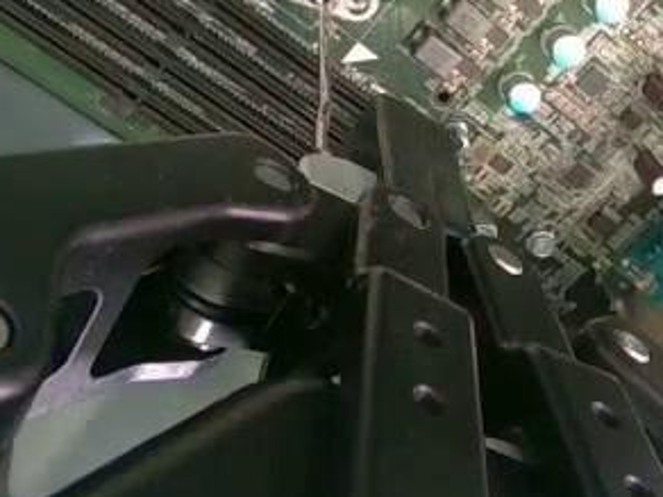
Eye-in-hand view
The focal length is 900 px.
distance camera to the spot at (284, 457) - 3.2 inches
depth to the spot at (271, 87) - 8.6 inches
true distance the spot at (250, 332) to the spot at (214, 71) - 4.6 inches
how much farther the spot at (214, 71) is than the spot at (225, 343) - 4.0 inches
